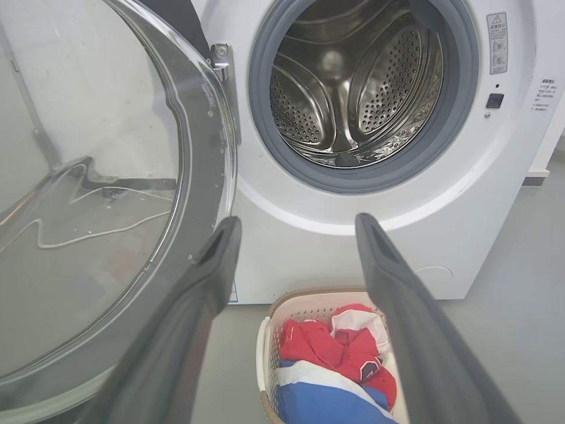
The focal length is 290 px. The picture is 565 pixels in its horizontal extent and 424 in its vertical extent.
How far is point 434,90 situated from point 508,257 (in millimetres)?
644

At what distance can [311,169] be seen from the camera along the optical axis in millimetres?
495

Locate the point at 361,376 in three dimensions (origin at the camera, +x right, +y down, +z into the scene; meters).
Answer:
(0.131, 0.273, 0.470)

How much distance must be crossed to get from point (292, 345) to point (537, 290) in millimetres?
687

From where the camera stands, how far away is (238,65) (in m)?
0.40

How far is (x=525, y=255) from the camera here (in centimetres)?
79.0

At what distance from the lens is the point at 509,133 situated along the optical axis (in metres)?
0.42

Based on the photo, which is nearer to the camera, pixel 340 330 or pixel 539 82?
pixel 539 82

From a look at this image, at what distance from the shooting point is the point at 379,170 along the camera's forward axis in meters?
0.50

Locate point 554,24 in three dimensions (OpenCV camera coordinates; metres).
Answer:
(0.361, -0.251, 0.325)

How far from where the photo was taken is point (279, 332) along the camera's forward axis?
52.6 centimetres

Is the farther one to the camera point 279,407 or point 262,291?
point 262,291

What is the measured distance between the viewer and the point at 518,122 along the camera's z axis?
1.318 ft

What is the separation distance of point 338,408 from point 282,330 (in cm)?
16.7

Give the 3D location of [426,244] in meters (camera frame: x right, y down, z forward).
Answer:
(0.286, 0.066, 0.549)

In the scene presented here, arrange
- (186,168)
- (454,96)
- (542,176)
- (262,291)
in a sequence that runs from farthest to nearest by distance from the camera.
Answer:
(542,176)
(262,291)
(454,96)
(186,168)

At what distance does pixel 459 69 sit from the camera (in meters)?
0.39

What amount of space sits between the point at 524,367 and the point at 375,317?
341 mm

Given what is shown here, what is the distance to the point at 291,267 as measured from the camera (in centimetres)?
59.3

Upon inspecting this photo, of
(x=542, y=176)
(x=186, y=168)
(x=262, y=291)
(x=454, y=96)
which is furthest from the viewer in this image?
(x=542, y=176)

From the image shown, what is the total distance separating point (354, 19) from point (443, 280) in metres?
0.63

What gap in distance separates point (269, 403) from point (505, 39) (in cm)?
59.1

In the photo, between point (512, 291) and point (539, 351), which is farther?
point (512, 291)
